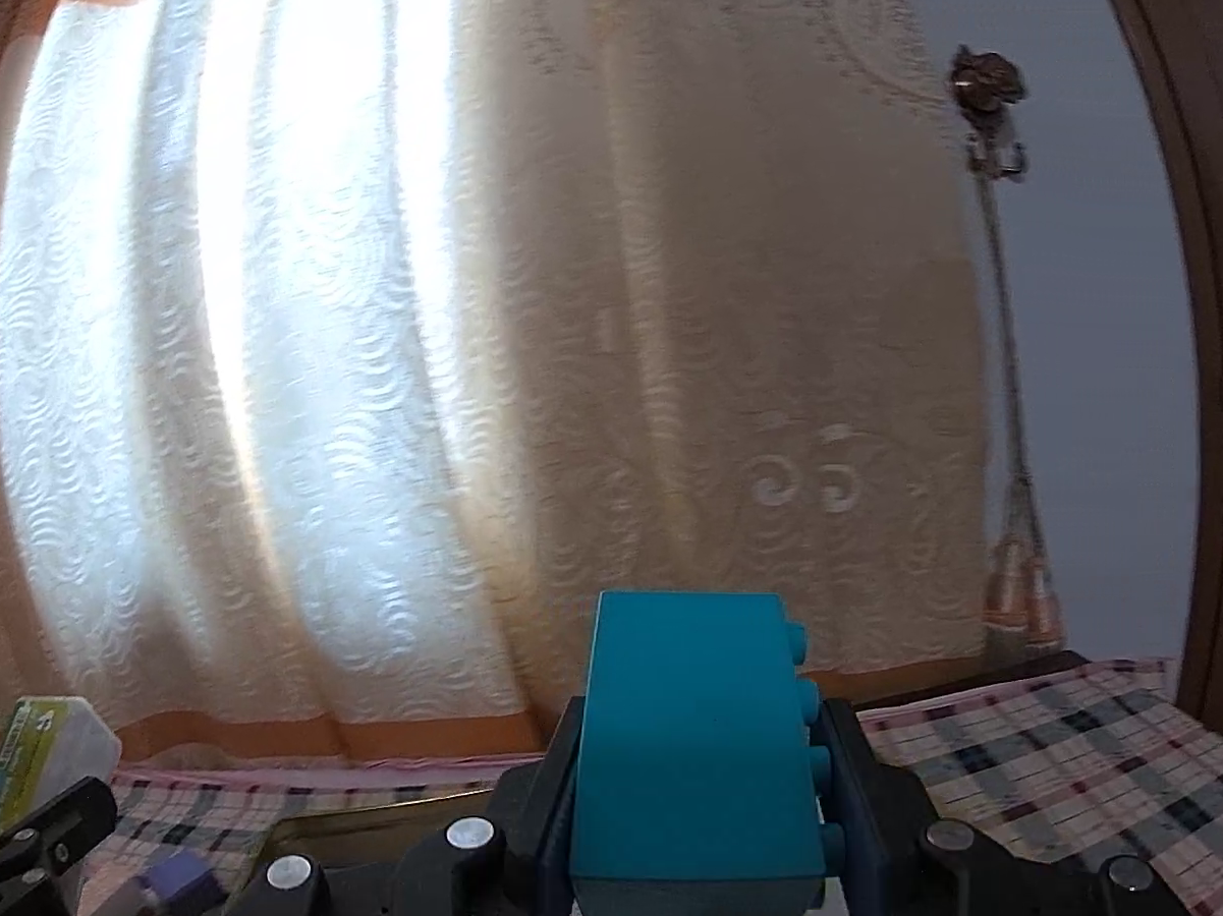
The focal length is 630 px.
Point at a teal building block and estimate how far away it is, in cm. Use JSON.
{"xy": [700, 837], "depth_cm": 8.7}
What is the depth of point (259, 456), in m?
0.309
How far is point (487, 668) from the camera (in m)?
0.363
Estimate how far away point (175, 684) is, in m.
0.359
